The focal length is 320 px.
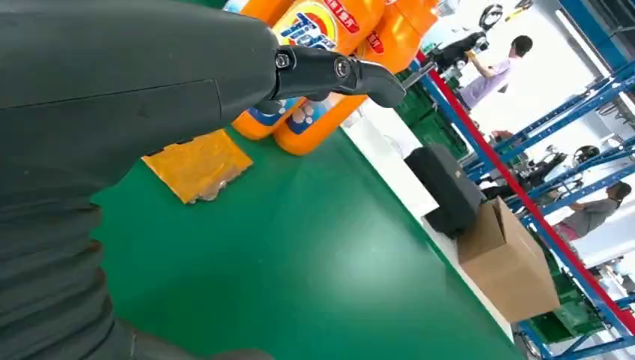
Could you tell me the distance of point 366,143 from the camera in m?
0.673

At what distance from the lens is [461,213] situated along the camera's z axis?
0.713 meters

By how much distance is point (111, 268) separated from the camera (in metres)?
0.210

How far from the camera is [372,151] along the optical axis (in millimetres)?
673

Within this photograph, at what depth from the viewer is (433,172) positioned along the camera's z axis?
0.730 metres

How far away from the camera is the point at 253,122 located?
1.294ft

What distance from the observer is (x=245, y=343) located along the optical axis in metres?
0.248
